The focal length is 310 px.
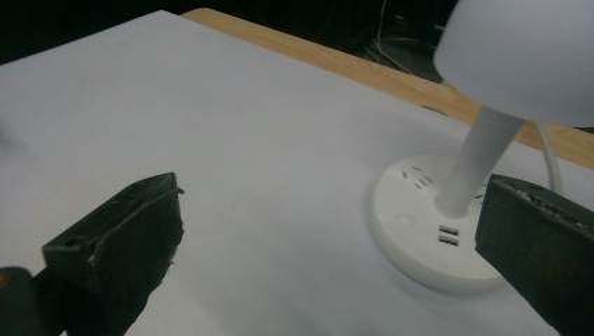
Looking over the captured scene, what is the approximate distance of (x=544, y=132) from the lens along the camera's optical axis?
0.328 m

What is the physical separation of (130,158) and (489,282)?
13.09 inches

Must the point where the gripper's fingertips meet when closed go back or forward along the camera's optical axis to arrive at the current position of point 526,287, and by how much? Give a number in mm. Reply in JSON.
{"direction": "back", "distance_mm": 40}

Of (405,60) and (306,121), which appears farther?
(405,60)

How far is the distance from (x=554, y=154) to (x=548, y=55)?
0.242 m

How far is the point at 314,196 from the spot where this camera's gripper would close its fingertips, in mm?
166

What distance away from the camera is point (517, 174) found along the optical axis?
0.292 meters

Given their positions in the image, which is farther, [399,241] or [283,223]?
[283,223]

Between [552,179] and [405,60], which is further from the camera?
[405,60]

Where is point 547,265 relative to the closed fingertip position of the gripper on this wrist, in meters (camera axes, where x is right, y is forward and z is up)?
(0.047, -0.045, -0.013)

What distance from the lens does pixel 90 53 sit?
481 millimetres

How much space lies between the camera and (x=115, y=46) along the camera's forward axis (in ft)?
1.632

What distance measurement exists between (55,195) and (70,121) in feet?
0.401

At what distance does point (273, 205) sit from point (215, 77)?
0.240 metres

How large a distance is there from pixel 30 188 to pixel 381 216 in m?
0.327

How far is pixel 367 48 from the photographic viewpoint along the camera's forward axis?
185.0cm

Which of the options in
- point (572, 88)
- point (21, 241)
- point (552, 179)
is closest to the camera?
point (572, 88)

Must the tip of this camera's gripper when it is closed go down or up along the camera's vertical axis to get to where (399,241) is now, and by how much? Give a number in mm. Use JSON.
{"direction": "down", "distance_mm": 43}

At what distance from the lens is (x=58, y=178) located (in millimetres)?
299

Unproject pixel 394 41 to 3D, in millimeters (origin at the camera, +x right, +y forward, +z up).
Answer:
(608, 1865, 786)

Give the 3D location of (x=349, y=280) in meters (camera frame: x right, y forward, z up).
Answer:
(0.040, 0.223, -0.082)

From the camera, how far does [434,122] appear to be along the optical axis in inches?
13.72

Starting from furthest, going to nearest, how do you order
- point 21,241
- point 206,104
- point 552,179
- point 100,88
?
point 100,88 → point 206,104 → point 552,179 → point 21,241

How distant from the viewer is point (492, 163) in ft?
0.608

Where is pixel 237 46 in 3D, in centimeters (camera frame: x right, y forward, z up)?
(-9.4, 48.8, 19.6)

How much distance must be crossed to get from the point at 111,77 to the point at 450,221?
0.460m

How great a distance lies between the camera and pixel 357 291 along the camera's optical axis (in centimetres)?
21.7
